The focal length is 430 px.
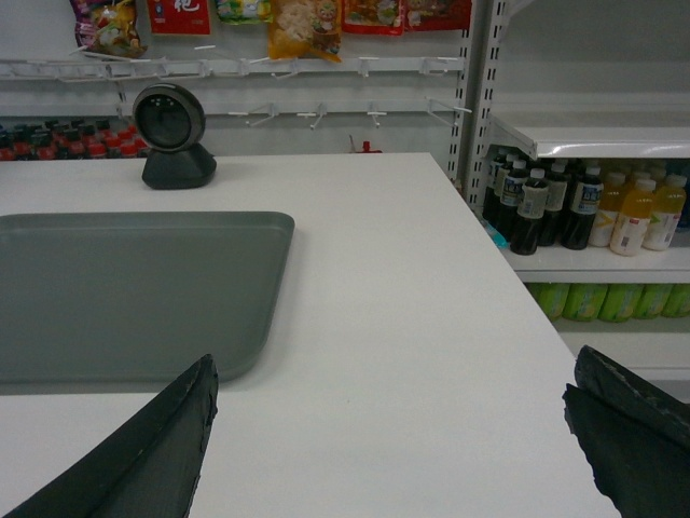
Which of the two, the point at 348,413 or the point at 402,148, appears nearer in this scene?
the point at 348,413

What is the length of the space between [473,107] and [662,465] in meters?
1.238

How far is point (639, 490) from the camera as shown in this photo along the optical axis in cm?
8.0

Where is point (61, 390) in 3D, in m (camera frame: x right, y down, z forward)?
(-0.194, 0.083, 0.287)

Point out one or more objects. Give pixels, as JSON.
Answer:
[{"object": "shelf", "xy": [588, 136]}]

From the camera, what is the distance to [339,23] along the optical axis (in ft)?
3.341

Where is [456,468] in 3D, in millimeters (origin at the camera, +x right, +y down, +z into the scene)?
(57, 112, 236)

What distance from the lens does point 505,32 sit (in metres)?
1.078

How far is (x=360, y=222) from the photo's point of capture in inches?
20.39

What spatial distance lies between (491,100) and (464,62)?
12.6 cm

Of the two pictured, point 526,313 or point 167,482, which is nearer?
point 167,482

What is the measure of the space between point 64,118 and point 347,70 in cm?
77.4

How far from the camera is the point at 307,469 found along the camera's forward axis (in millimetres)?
235

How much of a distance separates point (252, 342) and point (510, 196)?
0.920 meters

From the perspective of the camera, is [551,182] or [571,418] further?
[551,182]

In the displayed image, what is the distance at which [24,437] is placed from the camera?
10.06 inches

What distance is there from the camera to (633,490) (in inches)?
3.19

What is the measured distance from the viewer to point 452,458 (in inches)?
9.54
